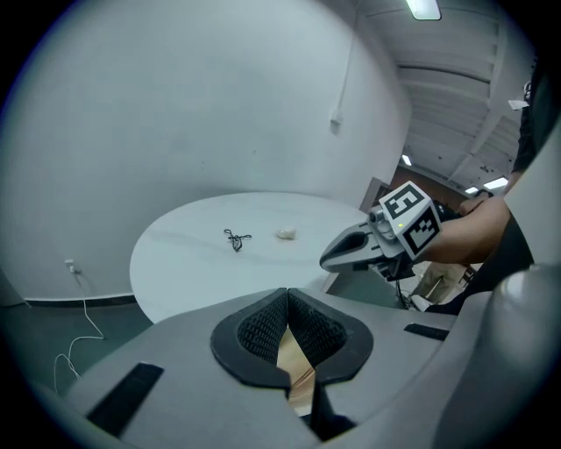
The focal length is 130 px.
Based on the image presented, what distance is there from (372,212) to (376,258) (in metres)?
0.07

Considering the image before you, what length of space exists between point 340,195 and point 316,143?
0.62 metres

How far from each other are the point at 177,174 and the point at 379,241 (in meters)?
0.75

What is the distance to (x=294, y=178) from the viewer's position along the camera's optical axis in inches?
33.52

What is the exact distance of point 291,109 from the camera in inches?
23.27

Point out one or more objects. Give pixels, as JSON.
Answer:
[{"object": "black wire clip", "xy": [235, 239]}]

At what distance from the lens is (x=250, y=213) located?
519 millimetres

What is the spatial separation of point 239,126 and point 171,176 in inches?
15.50

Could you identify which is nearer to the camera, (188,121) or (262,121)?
(188,121)

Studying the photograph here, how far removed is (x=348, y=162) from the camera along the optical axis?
1.05 metres

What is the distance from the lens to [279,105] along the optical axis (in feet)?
1.82

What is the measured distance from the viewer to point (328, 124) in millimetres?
746

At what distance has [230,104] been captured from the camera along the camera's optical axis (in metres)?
0.45

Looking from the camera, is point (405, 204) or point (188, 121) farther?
point (188, 121)

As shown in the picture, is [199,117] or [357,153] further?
[357,153]

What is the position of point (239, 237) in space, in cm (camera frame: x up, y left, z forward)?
(-3.9, 12.3, 37.5)

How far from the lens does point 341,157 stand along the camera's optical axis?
97.2 centimetres

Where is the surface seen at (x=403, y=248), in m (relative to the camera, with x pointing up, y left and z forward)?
(-0.033, -0.164, 0.140)
